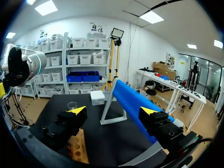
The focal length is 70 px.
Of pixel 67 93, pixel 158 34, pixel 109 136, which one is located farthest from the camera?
pixel 158 34

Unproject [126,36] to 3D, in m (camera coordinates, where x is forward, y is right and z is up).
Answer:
(2.236, 0.474, 1.630)

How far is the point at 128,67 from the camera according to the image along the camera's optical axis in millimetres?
2627

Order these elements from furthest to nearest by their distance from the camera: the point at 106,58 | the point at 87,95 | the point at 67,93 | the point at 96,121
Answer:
the point at 106,58
the point at 67,93
the point at 87,95
the point at 96,121

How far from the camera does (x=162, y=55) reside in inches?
119.16

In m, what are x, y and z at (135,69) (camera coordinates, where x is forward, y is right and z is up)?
(2.743, 0.839, 0.488)

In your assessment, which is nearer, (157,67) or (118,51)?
(118,51)

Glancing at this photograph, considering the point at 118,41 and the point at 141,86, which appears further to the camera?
the point at 141,86

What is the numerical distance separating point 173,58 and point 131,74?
3371mm

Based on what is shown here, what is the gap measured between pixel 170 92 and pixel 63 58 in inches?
166.07

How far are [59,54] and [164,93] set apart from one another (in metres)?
3.99

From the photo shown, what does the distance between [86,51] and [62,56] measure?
2.398ft

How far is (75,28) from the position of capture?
1640 millimetres

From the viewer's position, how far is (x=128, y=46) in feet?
7.82

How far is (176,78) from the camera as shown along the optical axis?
2699mm

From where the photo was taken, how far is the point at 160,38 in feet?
8.83

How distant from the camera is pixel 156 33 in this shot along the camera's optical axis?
244.4 cm

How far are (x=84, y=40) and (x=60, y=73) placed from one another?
3.556ft

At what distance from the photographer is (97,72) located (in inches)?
84.49

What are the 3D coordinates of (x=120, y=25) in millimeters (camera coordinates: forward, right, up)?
(2041, 261, 2005)

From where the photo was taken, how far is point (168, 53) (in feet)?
10.19

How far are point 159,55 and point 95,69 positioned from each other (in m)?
3.03

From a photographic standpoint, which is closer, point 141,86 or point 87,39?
point 87,39
